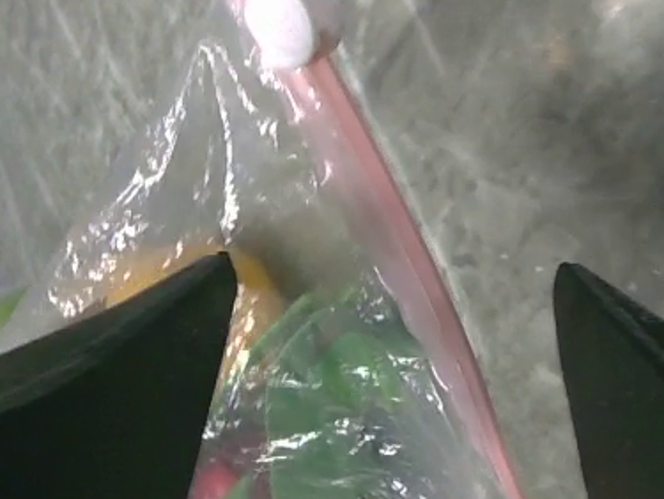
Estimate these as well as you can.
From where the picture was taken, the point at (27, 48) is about 0.324 m away.
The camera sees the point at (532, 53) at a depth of 0.157 m.
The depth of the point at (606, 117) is 0.152 m.
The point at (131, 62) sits 0.272 m from the camera.
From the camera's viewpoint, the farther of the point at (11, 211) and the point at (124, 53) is the point at (11, 211).
